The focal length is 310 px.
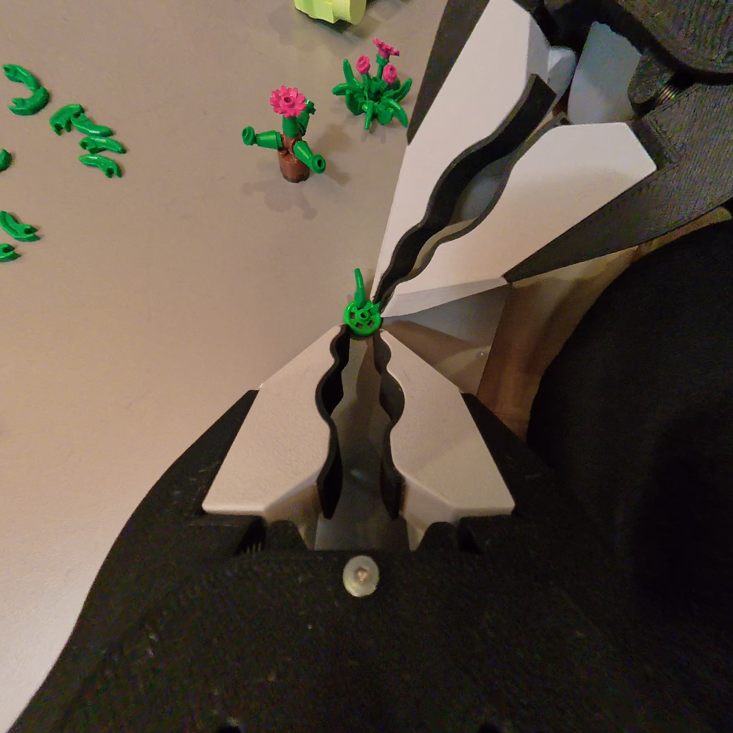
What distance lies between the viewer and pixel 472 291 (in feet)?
0.36

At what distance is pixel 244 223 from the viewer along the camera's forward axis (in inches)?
6.21

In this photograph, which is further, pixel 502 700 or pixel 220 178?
pixel 220 178

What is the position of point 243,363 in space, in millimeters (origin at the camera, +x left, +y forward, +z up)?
(57, 143, 2)

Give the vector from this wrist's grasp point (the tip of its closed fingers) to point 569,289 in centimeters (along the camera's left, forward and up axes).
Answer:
(-11.7, 2.5, 3.0)

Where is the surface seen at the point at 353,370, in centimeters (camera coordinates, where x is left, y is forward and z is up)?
(0.6, 15.0, -0.2)

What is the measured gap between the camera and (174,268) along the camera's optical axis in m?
0.15

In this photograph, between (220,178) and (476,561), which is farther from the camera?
(220,178)

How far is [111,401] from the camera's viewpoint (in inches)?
5.21

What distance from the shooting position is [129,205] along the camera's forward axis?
15.2 cm

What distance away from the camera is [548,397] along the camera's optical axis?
16.1cm

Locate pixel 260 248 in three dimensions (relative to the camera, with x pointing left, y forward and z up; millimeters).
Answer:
(54, 156, 60)

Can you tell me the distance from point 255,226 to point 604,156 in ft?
0.47

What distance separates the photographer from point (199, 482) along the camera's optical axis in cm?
6.9

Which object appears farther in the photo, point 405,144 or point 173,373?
point 405,144

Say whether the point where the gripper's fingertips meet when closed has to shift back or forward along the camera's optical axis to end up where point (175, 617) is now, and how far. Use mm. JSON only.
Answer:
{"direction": "back", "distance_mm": 107}

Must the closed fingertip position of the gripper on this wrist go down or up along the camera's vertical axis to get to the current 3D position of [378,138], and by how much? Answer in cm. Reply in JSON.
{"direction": "up", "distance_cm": 11.9}

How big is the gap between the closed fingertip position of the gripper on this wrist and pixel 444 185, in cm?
7.2

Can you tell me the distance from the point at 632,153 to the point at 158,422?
18.0cm

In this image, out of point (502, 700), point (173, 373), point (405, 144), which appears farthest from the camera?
point (405, 144)

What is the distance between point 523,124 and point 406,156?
37 mm

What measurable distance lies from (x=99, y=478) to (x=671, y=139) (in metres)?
0.21

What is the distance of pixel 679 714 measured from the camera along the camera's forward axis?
4.0 cm

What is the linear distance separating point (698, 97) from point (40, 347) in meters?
0.23

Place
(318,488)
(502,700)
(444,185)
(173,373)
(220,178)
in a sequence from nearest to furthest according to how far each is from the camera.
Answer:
(502,700), (318,488), (444,185), (173,373), (220,178)

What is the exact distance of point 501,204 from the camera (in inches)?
3.66

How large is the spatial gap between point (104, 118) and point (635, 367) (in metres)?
0.29
